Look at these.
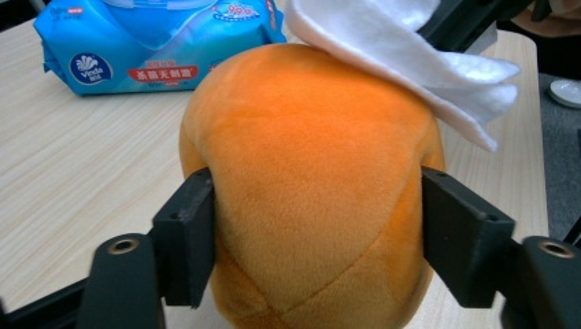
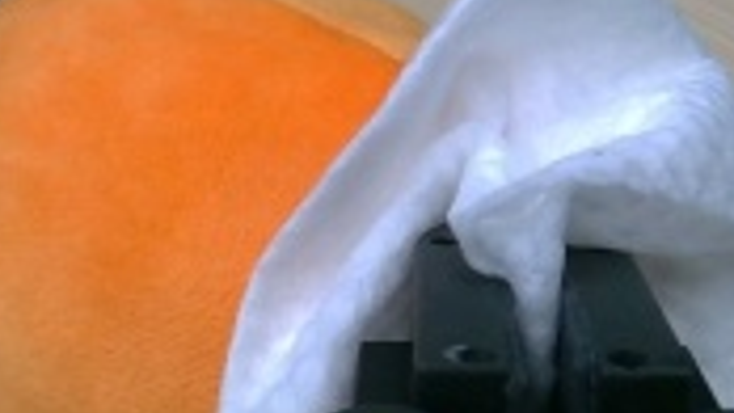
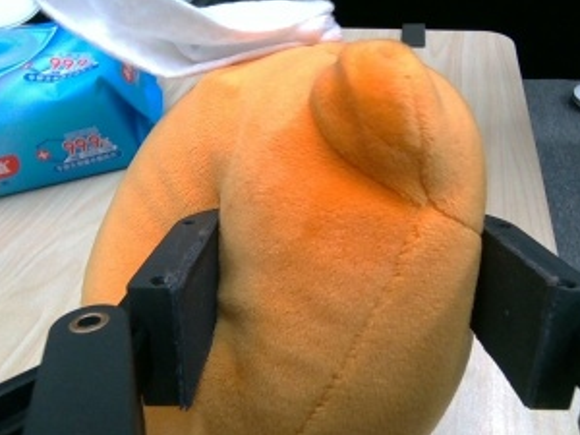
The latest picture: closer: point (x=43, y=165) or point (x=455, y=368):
Point (x=455, y=368)
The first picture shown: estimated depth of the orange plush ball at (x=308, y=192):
7cm
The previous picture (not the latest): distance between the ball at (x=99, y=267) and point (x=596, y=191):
6cm
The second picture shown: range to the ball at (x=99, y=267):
12cm
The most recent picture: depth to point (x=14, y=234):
24cm
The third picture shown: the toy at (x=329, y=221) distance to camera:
8cm
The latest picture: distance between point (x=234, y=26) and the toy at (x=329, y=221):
6cm
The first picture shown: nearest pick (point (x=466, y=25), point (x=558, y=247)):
Point (x=558, y=247)
